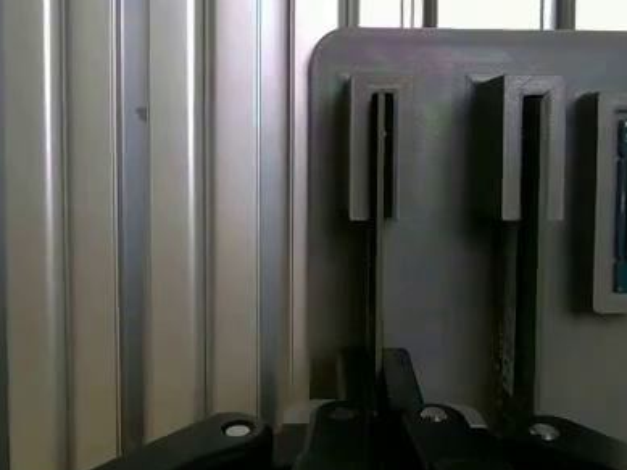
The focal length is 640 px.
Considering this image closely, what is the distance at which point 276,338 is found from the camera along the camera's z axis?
18.4 cm

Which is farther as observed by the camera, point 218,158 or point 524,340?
point 218,158

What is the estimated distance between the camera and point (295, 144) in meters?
0.176

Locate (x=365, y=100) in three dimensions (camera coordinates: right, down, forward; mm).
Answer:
(12, -32, 148)

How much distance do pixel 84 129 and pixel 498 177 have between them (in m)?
0.113

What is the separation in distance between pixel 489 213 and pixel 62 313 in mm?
121

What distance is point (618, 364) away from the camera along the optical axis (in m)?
0.178

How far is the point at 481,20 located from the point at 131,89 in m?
0.101

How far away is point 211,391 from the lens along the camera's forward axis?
0.610 feet

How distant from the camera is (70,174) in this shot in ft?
0.586

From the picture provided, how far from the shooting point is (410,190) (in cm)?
17.2

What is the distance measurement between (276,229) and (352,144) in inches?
1.70

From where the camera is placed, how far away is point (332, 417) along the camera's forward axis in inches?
4.42

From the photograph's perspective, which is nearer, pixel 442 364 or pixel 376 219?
pixel 376 219

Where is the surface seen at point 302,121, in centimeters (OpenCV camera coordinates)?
(-0.3, -3.2, 17.6)

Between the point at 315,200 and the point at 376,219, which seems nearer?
the point at 376,219

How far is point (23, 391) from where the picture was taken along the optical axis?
0.602 feet

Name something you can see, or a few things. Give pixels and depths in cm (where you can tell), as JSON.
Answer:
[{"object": "ram", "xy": [374, 276]}, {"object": "grey holder block", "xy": [452, 324], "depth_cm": 17.6}]
